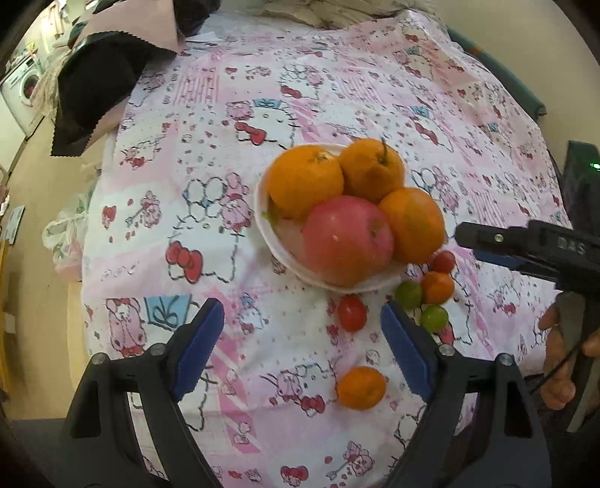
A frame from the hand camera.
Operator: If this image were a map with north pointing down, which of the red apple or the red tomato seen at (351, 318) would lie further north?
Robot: the red tomato
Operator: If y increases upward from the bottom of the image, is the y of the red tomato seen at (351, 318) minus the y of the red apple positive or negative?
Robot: negative
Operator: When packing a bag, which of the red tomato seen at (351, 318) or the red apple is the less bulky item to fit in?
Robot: the red tomato
